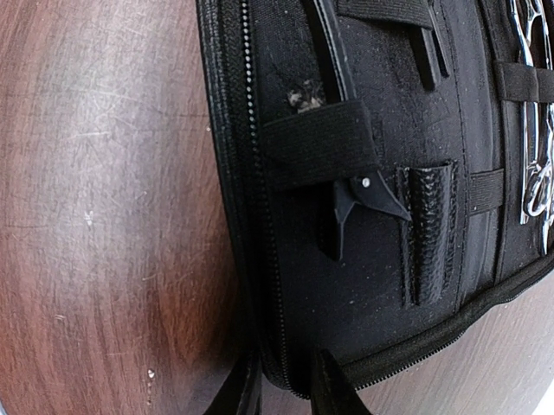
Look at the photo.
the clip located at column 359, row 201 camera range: 83 mm
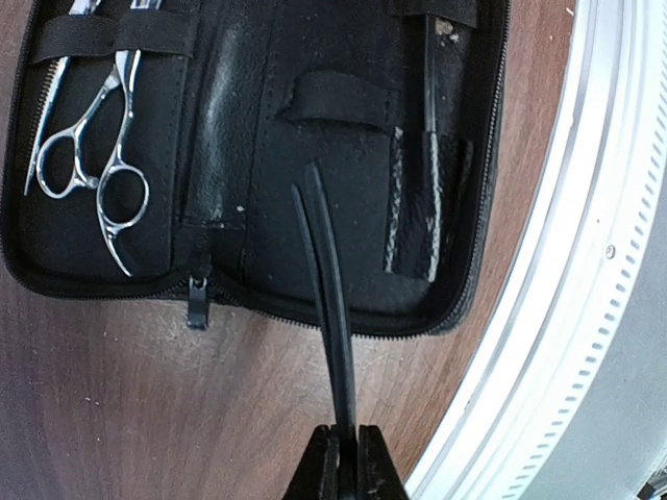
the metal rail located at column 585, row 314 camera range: 193 mm
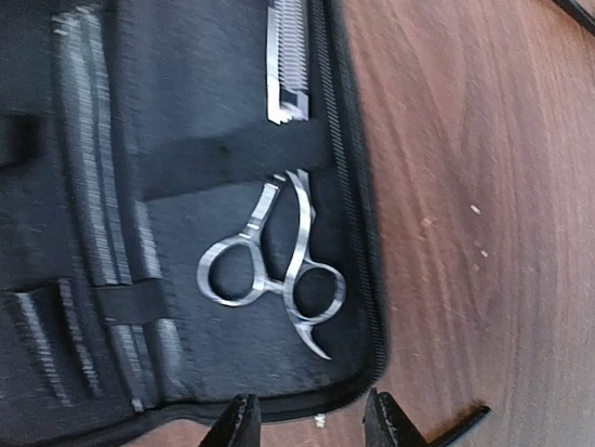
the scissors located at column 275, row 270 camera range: 141 mm
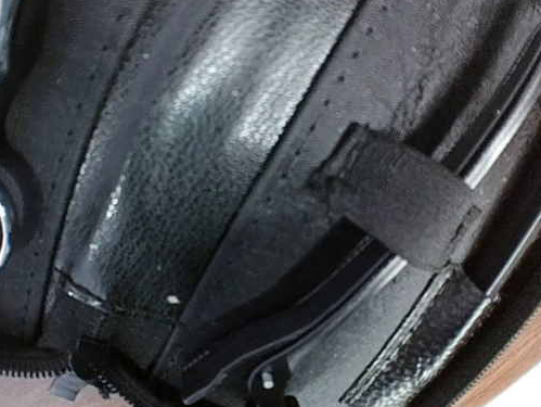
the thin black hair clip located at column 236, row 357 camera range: 81 mm
